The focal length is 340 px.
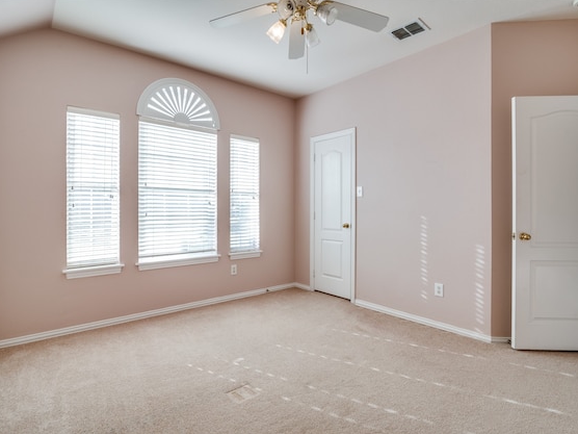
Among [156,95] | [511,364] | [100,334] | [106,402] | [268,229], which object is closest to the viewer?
[106,402]

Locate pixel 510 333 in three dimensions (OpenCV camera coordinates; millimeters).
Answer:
(1944, 1021, 3096)

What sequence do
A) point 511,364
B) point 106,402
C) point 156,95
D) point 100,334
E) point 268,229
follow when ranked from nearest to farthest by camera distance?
point 106,402 → point 511,364 → point 100,334 → point 156,95 → point 268,229

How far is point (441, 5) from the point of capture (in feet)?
9.19

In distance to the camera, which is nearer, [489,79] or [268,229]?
[489,79]

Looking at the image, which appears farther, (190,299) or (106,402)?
(190,299)

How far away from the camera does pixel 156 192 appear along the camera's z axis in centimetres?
374

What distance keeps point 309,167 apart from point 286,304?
6.36 ft

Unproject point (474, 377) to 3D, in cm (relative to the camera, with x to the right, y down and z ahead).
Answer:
(130, 112, 246)

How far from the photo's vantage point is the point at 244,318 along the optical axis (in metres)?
3.67

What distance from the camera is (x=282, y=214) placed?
198 inches

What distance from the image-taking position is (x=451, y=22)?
3066 millimetres

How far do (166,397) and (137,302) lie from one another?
170 centimetres

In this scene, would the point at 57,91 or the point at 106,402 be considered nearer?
the point at 106,402

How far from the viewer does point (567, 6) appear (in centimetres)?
284

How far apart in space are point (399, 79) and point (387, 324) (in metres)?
2.62

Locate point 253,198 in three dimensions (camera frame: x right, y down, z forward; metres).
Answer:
(-0.49, -0.26, 4.68)

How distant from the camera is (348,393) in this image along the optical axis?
222cm

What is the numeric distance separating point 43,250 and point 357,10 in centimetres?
316

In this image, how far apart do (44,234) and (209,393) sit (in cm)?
211

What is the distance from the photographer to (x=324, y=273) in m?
4.76

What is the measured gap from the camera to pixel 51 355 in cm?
269

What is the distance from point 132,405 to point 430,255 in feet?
9.64
